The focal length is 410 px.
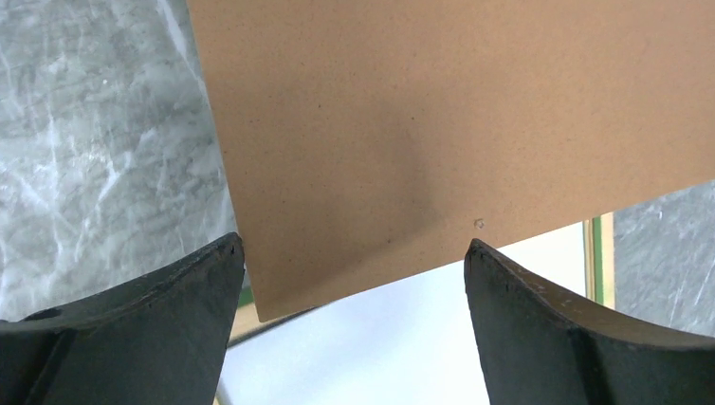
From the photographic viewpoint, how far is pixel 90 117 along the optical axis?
7.42 inches

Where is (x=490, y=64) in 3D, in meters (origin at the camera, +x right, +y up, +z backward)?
(0.054, 0.055, -0.161)

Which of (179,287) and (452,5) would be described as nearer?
(179,287)

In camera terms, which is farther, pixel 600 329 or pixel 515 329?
pixel 515 329

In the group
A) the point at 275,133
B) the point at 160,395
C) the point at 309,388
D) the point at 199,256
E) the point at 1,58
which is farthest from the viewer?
the point at 309,388

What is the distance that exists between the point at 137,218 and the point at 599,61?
0.759ft

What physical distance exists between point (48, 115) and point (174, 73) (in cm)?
5.6

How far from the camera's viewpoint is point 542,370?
0.08 m

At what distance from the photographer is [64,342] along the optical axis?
63 mm

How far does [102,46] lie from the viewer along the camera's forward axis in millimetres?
184

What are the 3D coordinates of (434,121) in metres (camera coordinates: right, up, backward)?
(0.031, 0.032, -0.161)

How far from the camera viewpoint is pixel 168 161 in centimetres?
20.6

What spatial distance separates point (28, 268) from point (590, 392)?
0.748 feet

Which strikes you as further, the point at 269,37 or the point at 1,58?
the point at 1,58

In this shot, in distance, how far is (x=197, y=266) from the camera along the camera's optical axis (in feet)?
0.36

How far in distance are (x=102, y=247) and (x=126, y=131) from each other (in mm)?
58

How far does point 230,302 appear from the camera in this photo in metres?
0.13

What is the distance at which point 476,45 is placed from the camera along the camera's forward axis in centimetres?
15.7

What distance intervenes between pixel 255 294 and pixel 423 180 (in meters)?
0.08

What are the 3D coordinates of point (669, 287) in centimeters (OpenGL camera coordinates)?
(33.9, -9.3, -42.8)

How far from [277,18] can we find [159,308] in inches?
3.72

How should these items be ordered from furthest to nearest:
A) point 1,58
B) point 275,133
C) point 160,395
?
point 1,58, point 275,133, point 160,395

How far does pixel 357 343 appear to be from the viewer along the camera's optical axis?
0.903 feet
